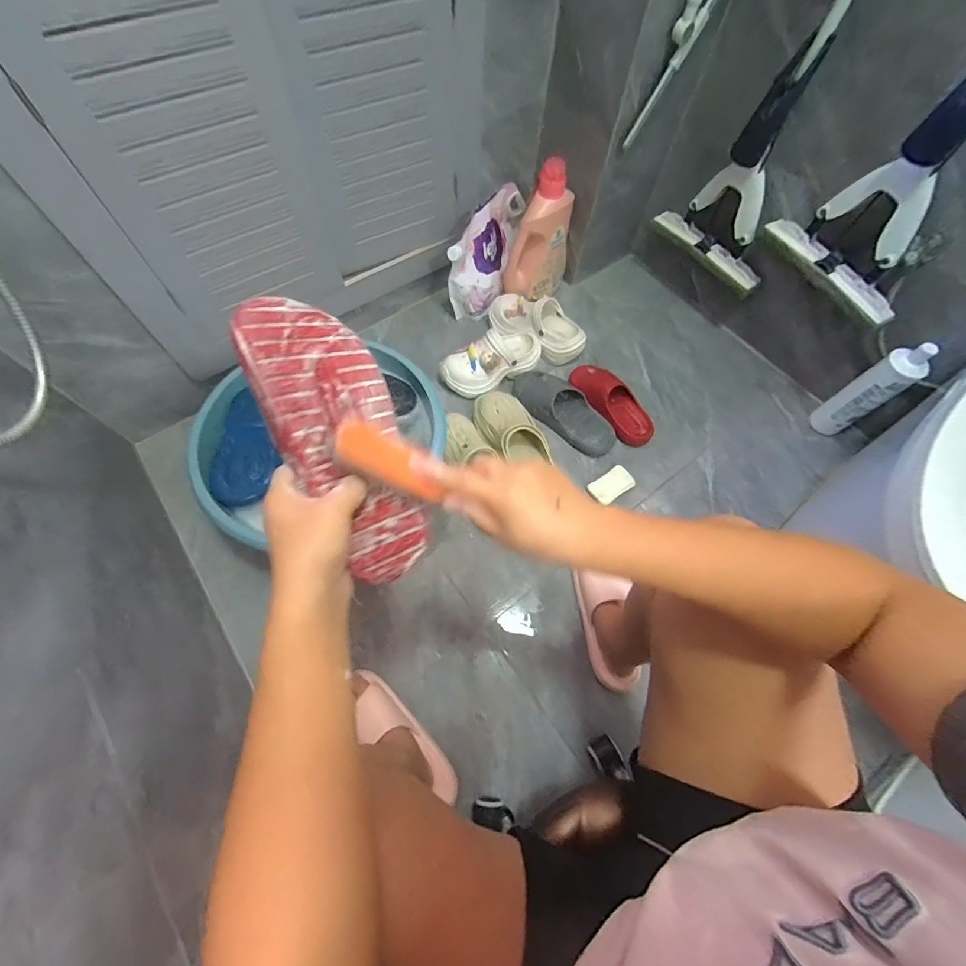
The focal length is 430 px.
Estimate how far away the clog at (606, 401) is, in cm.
101.5
